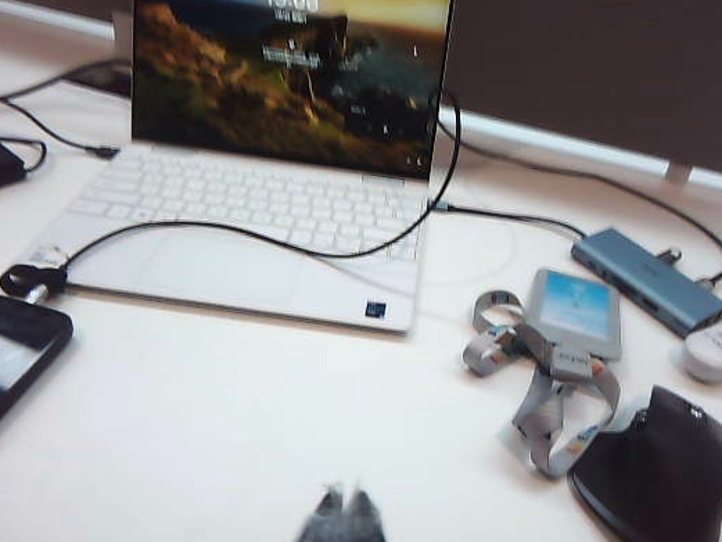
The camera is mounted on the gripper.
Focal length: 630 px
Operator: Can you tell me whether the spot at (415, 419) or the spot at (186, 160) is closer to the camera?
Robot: the spot at (415, 419)
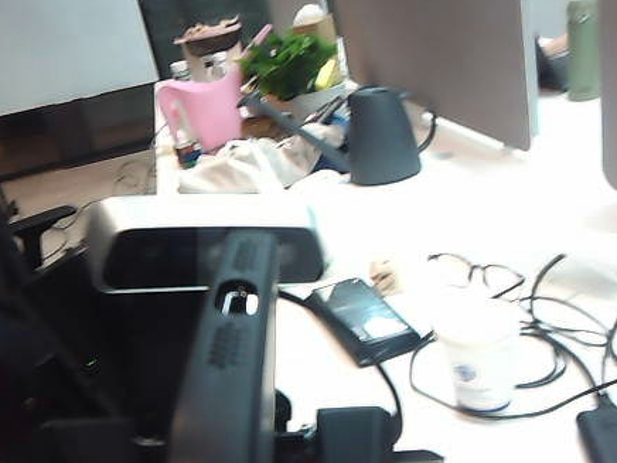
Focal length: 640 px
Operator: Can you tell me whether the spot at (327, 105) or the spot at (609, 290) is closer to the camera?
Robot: the spot at (609, 290)
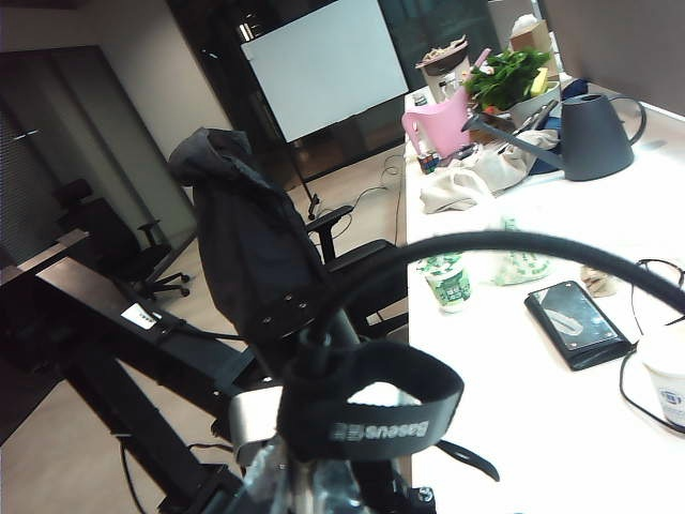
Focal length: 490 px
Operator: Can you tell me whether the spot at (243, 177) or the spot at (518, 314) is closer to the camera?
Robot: the spot at (518, 314)
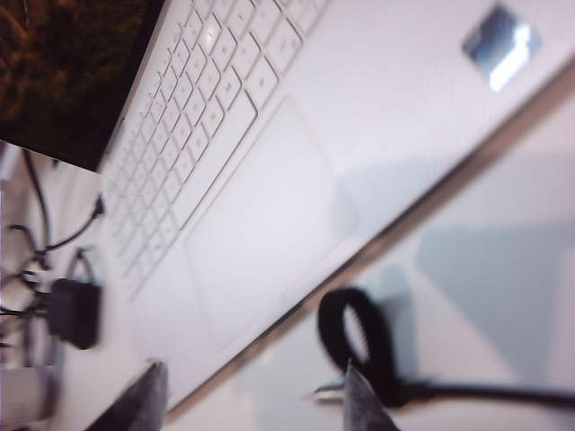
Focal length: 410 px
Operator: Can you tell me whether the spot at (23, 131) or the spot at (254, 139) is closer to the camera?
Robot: the spot at (254, 139)
